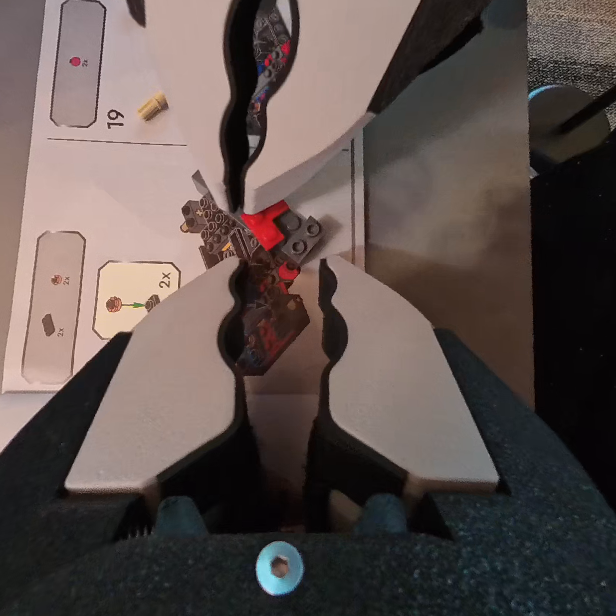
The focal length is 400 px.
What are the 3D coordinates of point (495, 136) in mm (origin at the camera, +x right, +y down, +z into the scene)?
(76, -71, 168)

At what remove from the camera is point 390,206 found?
0.522 feet

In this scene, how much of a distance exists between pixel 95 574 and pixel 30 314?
11.8cm

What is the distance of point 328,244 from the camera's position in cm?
15.3

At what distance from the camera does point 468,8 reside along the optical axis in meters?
0.078

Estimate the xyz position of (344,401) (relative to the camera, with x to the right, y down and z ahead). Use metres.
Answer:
(0.007, 0.017, 0.078)

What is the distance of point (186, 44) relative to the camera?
0.092 meters

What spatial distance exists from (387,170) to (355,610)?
0.479ft

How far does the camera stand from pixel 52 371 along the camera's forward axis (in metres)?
0.136

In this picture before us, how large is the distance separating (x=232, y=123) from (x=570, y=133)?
110.7 cm

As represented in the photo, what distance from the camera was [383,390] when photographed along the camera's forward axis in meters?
0.081

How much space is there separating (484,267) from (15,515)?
159 mm

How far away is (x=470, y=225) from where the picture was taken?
16.2 cm

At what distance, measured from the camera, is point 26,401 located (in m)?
0.130

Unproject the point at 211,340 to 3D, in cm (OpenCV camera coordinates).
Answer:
(-2.2, 0.7, 9.1)

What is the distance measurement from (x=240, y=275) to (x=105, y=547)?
0.080m

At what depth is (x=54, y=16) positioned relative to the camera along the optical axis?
0.488 ft
